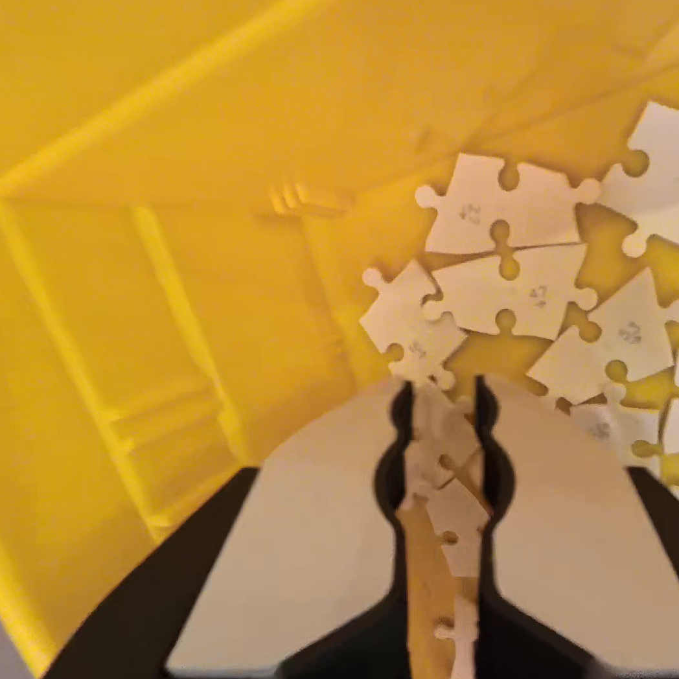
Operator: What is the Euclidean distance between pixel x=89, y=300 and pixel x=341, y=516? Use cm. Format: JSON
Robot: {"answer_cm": 6.6}
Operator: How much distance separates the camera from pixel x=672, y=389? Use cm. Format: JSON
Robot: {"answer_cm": 11.8}
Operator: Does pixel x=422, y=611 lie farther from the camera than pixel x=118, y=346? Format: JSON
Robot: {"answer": true}
